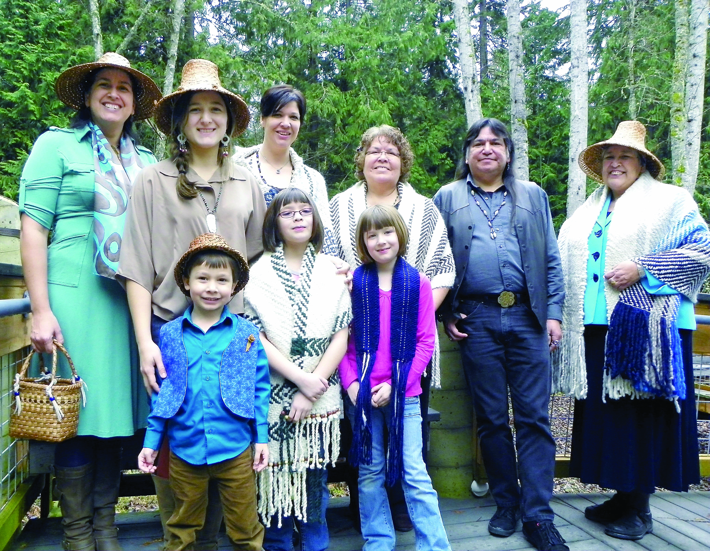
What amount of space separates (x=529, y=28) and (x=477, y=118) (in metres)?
10.8

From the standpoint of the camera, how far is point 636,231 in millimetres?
3020

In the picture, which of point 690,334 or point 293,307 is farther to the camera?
point 690,334

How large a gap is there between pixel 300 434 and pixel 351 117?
10.2 metres

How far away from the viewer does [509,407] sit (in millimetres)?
3363

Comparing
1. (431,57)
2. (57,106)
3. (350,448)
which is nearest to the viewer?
(350,448)

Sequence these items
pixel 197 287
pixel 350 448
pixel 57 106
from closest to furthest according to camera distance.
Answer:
pixel 197 287
pixel 350 448
pixel 57 106

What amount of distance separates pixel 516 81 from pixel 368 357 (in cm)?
873

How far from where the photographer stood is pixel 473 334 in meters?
3.01

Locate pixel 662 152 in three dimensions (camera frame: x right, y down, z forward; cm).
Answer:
(806, -323, 1502)

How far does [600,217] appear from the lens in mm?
3195

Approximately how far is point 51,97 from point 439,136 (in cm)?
816

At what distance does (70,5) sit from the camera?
1177 centimetres

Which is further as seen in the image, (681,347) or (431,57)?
(431,57)

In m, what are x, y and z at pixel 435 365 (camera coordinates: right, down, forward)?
(0.41, 0.46, 2.92)

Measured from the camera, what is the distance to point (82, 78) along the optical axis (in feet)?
8.66

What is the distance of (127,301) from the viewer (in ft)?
8.32

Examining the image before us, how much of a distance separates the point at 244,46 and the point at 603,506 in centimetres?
1234

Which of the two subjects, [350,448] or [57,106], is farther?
[57,106]

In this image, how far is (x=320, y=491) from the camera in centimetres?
258

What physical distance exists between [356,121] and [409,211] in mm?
9288

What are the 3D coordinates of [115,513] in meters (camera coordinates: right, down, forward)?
(-1.11, 1.10, 2.66)

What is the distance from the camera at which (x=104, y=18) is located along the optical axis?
480 inches
